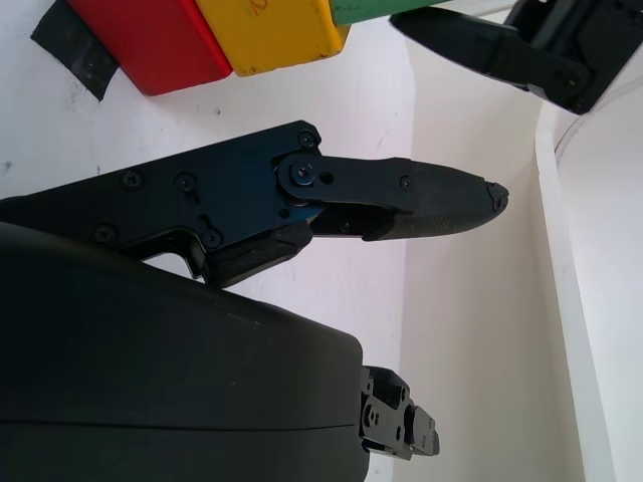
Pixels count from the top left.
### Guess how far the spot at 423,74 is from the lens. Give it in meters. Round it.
It's 1.13 m away.

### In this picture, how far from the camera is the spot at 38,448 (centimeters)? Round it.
Looks like 5 cm.

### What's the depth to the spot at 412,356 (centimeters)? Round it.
Close to 73 cm.

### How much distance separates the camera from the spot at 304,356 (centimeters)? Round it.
8 cm from the camera.

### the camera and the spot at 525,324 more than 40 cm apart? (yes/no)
Yes.

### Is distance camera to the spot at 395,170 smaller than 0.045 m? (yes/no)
No.

